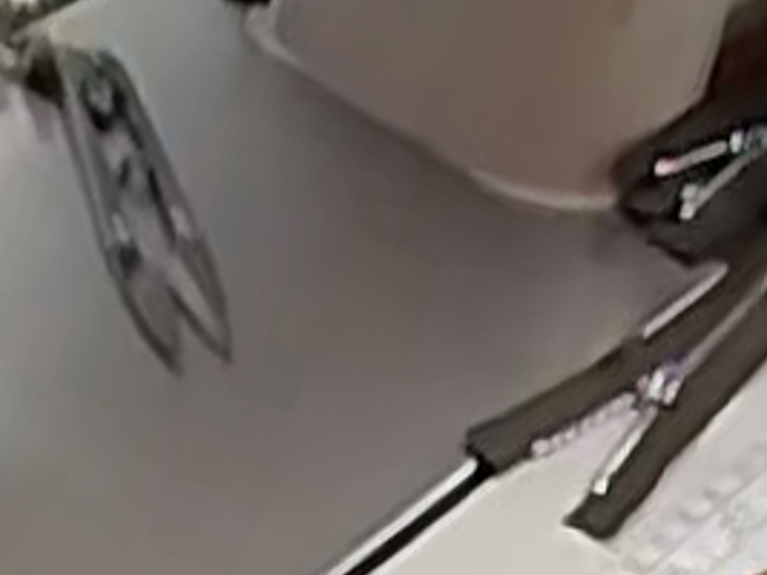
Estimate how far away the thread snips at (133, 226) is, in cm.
50.9
